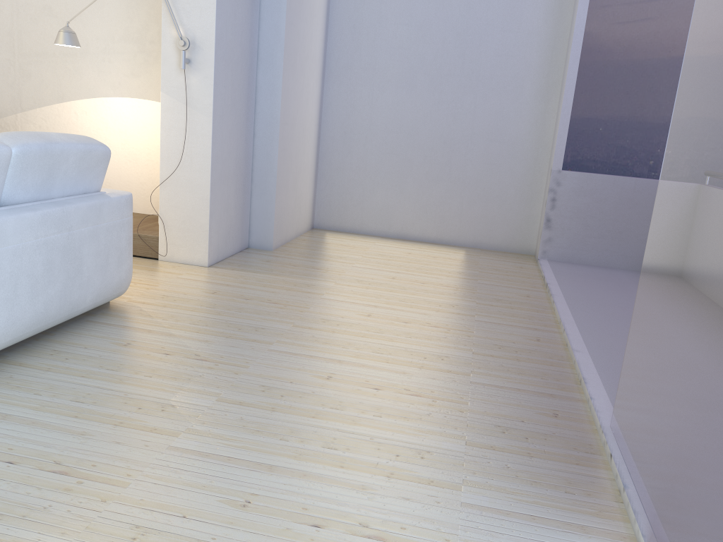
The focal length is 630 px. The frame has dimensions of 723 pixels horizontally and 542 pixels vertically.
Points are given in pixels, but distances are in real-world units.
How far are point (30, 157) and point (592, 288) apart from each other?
349 cm

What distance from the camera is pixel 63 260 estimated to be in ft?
8.66

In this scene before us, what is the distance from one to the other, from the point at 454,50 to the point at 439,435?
402cm

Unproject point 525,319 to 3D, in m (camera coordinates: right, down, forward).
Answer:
(0.94, 0.28, 3.60)

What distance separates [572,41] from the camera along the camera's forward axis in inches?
190

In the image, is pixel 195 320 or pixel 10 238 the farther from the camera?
pixel 195 320

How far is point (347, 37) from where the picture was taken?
546cm

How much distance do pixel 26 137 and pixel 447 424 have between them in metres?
1.99

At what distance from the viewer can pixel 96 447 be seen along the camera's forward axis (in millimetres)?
1887

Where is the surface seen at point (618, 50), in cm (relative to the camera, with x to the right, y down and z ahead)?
(345, -297, 843)

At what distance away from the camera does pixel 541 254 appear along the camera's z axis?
5.20m

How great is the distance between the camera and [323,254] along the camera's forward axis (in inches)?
189

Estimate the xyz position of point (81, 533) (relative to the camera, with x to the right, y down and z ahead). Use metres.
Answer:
(-0.68, 0.63, 1.51)

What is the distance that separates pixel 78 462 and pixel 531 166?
177 inches

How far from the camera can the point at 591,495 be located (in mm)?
1873

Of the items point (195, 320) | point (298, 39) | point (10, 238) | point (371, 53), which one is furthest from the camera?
point (371, 53)

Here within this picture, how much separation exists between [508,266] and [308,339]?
249cm

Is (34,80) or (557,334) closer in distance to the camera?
(557,334)

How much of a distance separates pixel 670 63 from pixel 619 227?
3.94 m

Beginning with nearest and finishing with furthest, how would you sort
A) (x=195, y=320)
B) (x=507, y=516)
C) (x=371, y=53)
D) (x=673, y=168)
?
(x=507, y=516), (x=673, y=168), (x=195, y=320), (x=371, y=53)

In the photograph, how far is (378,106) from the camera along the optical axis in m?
5.53

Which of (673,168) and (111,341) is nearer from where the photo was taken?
(673,168)

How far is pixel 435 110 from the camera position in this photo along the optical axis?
544cm
